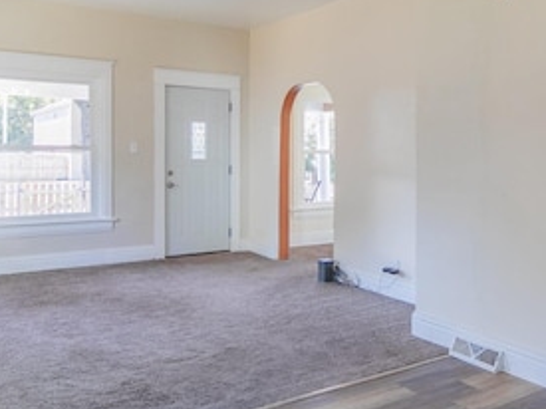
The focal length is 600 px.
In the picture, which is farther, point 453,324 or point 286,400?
point 453,324

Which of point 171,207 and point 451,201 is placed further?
point 171,207

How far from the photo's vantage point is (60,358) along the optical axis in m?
3.89

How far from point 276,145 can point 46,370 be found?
382 cm

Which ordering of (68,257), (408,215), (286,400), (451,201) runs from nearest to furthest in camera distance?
1. (286,400)
2. (451,201)
3. (408,215)
4. (68,257)

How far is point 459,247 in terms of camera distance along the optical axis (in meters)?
3.62

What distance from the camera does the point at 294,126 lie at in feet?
26.9

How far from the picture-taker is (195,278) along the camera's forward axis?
604cm

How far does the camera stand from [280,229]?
6.93 meters

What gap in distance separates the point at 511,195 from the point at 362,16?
2.82 meters

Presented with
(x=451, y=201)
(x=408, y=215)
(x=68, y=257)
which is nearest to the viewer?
(x=451, y=201)

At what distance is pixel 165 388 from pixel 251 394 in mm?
467

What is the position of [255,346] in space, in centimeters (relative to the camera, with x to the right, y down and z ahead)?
(-9, 90, 395)

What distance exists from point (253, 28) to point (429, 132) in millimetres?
4066

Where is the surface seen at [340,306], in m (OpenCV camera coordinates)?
(0.57, 0.82, 4.86)

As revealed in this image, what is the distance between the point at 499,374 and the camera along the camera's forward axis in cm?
330

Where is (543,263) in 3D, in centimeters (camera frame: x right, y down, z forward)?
(146, 32, 307)

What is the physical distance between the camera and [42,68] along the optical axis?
6.37 meters

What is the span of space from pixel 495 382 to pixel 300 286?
257 cm

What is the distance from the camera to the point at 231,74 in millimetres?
7328

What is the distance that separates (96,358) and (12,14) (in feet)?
12.9

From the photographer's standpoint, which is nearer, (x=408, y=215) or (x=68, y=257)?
(x=408, y=215)

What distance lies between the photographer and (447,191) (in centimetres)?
369
